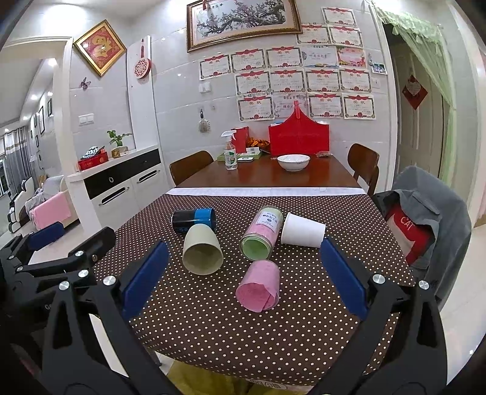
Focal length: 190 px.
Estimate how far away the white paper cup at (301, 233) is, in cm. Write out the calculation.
Real size ≈ 6.0 cm
Endpoints: (298, 246), (307, 218)
Size in pixels = √((307 - 298)² + (246 - 218)²) = 29 px
Depth = focal length × real size / size in pixels = 190 × 6.0 / 29 = 39.3 cm
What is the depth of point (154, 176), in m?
1.62
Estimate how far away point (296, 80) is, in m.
1.20
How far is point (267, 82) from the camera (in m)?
1.26
